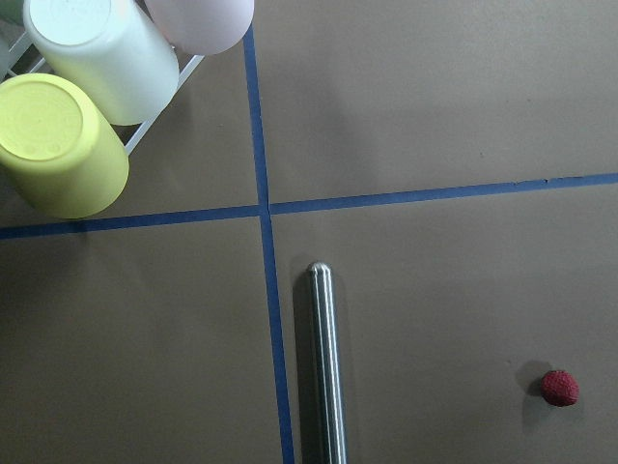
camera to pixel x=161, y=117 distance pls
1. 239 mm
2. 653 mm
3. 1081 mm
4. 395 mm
4
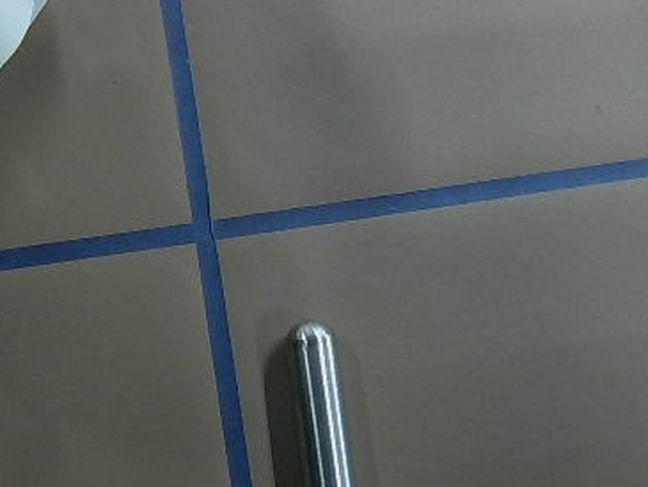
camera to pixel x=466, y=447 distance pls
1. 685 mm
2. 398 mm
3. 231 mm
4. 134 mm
2
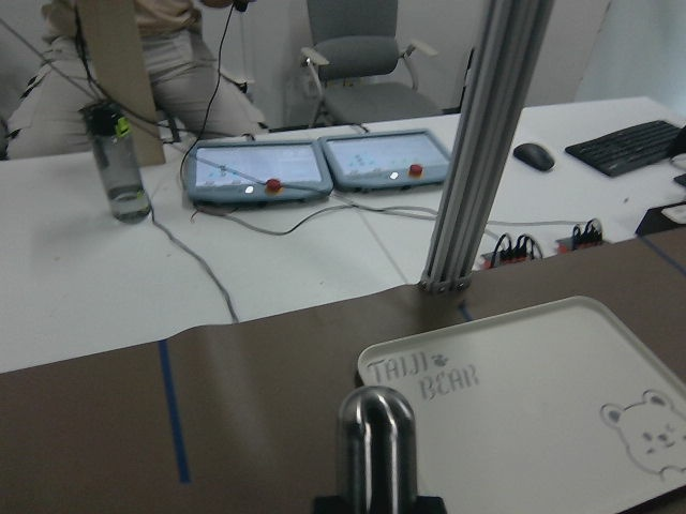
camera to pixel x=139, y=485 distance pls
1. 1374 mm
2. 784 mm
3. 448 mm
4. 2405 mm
3
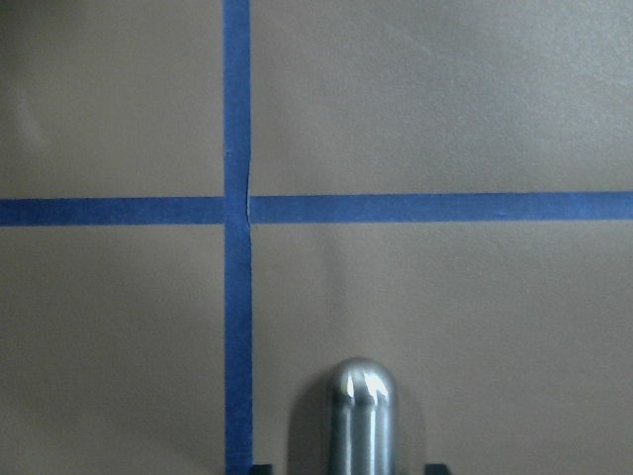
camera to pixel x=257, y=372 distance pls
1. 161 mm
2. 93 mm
1
